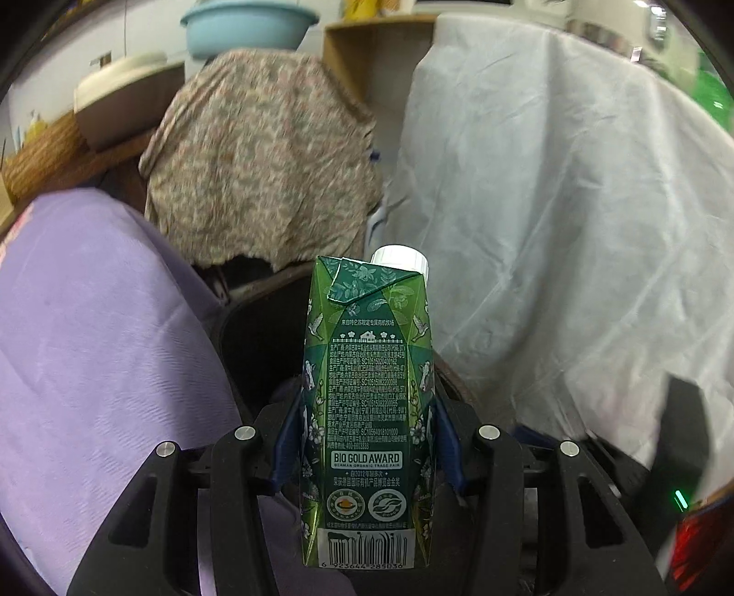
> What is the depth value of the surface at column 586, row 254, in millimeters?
220
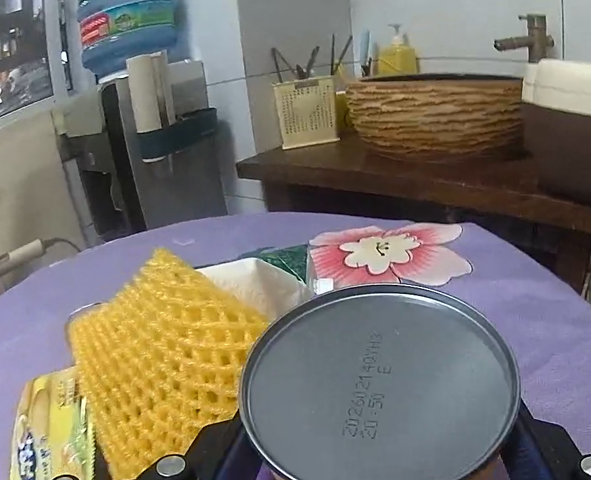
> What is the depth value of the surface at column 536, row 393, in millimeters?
178
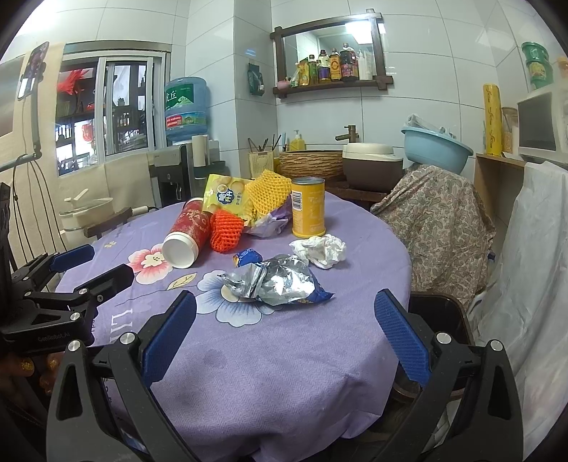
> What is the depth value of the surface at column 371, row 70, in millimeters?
914
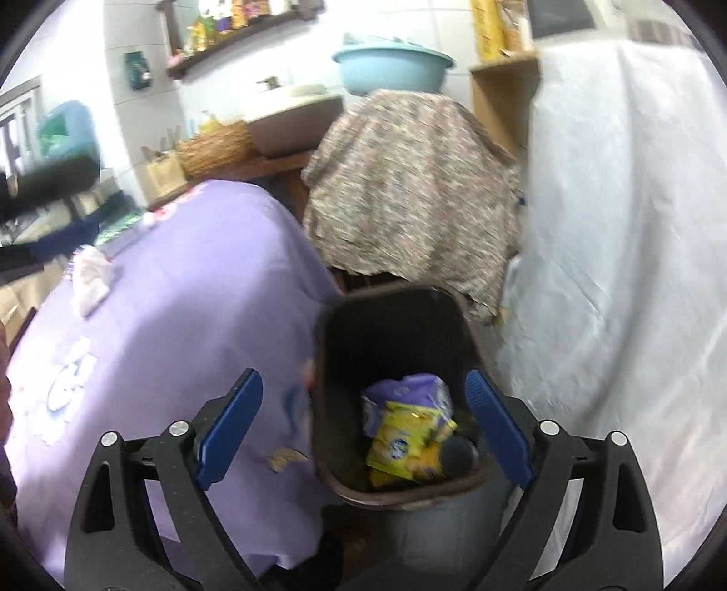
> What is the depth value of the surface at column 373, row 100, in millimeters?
538
